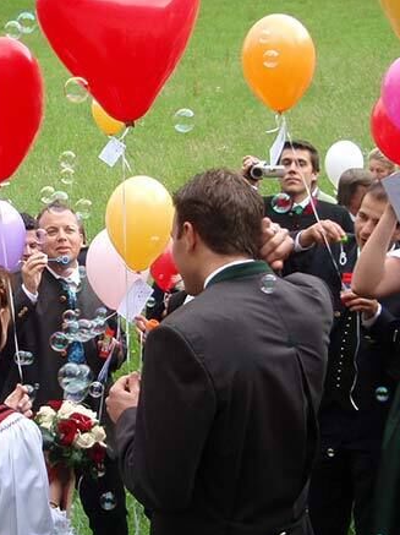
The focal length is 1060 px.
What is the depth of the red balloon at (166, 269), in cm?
510.5
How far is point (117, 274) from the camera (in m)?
4.879
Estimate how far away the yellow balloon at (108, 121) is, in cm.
614.5
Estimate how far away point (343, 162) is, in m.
7.227
